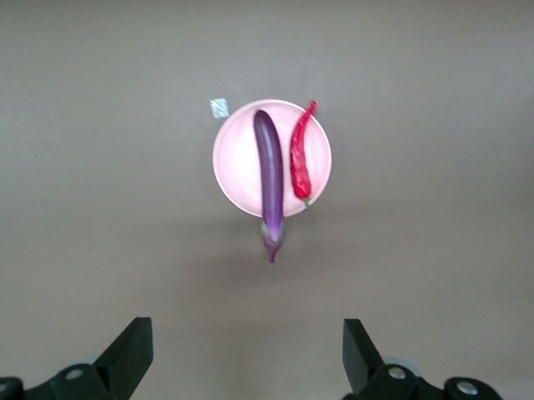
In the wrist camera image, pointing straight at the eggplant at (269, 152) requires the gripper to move up.
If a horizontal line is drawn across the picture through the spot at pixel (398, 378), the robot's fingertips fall above it.
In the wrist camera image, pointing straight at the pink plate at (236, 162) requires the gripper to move up.
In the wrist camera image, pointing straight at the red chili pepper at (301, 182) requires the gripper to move up.
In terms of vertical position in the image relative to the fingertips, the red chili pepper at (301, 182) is further up.
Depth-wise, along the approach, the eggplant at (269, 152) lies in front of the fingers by 36.5 cm.
